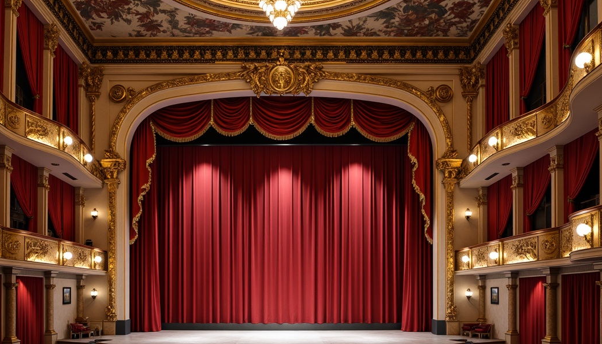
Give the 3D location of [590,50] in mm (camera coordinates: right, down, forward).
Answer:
(4701, -1981, 11397)

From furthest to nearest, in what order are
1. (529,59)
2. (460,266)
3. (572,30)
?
(460,266) → (529,59) → (572,30)

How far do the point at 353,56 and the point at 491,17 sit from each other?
4.15 m

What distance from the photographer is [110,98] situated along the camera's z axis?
20.5m

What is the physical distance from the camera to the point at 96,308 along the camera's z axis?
65.3 ft

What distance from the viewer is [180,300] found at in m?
22.5

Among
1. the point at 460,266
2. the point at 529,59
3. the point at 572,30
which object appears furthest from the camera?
the point at 460,266

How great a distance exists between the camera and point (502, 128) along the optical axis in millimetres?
16061

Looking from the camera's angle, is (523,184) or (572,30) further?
(523,184)

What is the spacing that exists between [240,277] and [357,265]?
12.8 ft

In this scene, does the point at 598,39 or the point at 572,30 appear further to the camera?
the point at 572,30

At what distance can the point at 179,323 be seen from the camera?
22.5m

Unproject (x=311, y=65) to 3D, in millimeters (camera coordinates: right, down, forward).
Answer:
(296, -3152, 20454)

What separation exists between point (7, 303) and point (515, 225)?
11793 mm

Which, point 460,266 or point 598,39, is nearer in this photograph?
point 598,39

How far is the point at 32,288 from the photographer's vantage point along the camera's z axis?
16363 millimetres

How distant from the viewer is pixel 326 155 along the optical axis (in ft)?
77.2

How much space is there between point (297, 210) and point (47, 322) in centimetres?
909

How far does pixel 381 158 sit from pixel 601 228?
12453 millimetres

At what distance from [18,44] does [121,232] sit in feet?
22.5

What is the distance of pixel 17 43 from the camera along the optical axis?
15310 millimetres

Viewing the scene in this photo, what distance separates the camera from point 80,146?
17689mm

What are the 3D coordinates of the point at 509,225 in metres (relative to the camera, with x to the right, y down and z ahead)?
(5.47, 1.40, 18.46)
